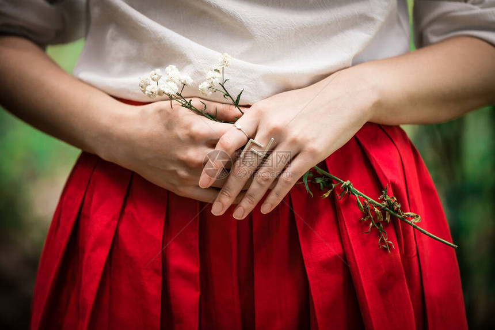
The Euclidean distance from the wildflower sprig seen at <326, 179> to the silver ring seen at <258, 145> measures 3.0 inches.
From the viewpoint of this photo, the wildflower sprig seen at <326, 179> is 12.7 inches away.
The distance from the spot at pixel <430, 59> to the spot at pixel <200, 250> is 11.7 inches.
